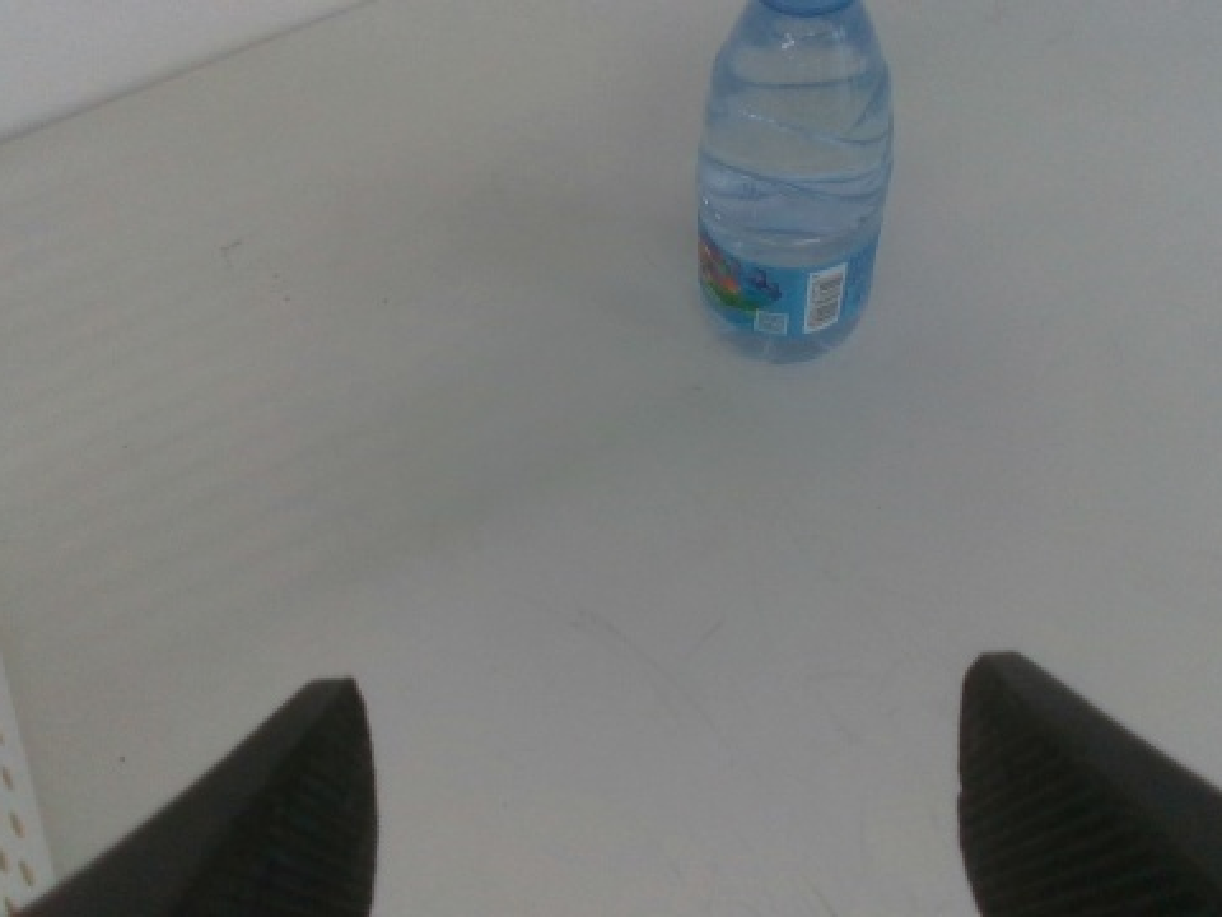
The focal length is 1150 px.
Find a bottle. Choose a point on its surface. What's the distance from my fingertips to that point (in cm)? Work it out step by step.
Where the fingertips would meet: at (676, 758), depth ~ 11.9 cm
Bottle: at (793, 177), depth ~ 34.6 cm
Ahead = object depth - fingertip depth = 34.6 - 11.9 = 22.7 cm
Right of the fingertips ~ 4.3 cm
Down from the fingertips ~ -11.5 cm
Distance = sqrt(ahead**2 + right**2 + down**2) = sqrt(22.7**2 + 4.3**2 + (-11.5)**2) = 25.8 cm
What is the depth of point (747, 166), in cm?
35.3
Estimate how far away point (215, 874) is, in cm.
8.2
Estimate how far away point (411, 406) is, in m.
0.441
